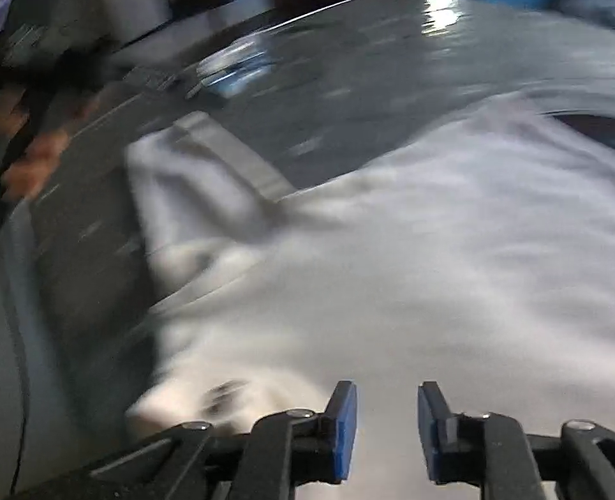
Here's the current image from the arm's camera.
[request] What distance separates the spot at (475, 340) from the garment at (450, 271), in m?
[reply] Close to 0.048m.
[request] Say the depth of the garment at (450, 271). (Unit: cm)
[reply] Depth: 24.5cm.
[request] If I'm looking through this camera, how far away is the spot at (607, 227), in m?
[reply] About 0.243m from the camera.
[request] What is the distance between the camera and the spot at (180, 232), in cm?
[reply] The depth is 33.5cm.
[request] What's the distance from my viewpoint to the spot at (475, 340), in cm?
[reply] I'd say 20.9cm.
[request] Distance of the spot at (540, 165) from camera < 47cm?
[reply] Yes
